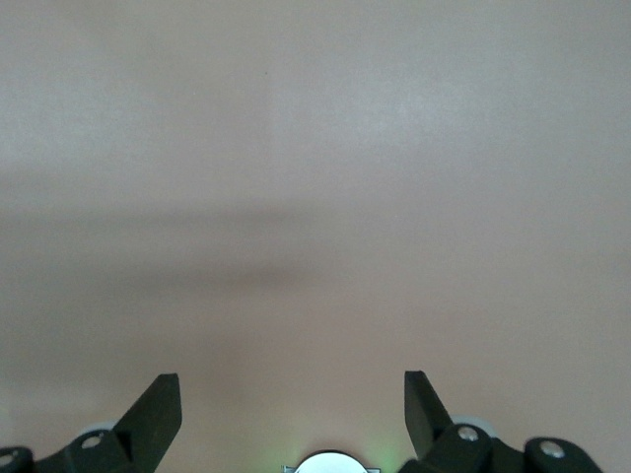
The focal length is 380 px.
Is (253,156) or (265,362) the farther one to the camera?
(265,362)

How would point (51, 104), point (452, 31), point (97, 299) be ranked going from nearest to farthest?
point (452, 31), point (51, 104), point (97, 299)

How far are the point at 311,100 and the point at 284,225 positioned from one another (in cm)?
20.0

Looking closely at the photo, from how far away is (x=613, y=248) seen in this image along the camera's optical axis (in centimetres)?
61.2

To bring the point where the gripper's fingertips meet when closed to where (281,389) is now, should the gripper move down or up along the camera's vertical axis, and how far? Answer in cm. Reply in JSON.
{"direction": "down", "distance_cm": 21.7}

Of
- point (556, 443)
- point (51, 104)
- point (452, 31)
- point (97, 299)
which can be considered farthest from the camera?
point (97, 299)

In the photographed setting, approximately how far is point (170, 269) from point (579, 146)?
0.687 m

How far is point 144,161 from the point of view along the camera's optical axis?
61.2cm

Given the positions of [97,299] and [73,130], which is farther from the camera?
[97,299]

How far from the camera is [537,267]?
0.625 metres

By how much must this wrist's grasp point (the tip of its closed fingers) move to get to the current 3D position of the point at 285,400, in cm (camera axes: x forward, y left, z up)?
(53.6, 4.9, -23.9)

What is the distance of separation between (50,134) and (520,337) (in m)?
0.850

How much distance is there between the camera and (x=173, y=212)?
24.77 inches

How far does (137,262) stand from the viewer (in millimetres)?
651

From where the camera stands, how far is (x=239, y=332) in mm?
673

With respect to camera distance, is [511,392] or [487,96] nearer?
[487,96]

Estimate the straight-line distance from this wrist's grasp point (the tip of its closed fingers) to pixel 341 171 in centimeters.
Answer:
47.2

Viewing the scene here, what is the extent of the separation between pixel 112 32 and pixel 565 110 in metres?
0.692

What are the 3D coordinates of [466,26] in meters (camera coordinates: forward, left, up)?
(0.548, -0.216, 0.308)

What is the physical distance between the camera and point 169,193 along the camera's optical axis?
2.042ft

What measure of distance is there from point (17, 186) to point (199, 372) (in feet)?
1.451

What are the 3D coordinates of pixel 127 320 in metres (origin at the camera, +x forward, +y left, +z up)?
(0.675, 0.339, -0.147)

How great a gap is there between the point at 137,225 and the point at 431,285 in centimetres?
50.3

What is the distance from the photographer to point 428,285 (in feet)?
2.102

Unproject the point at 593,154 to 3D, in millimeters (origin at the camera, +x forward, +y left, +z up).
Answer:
(581, -423, 129)

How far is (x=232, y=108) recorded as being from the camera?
0.588m

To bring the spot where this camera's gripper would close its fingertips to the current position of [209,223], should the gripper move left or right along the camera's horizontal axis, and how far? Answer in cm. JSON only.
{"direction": "left", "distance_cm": 16.9}
